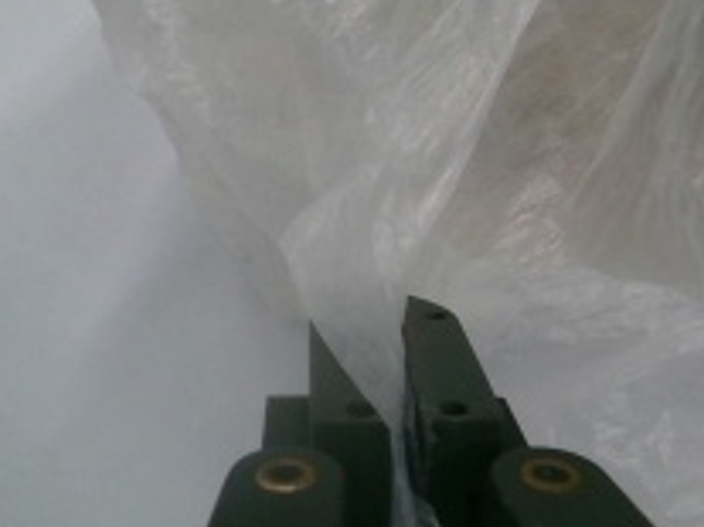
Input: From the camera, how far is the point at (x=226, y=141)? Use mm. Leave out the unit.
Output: 145
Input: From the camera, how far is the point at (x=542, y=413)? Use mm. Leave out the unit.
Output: 169
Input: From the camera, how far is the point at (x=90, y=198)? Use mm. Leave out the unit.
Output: 202
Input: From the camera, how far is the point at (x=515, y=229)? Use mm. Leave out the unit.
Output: 192
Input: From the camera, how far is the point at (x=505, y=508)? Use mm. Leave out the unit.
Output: 67
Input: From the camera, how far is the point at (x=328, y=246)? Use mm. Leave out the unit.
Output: 119
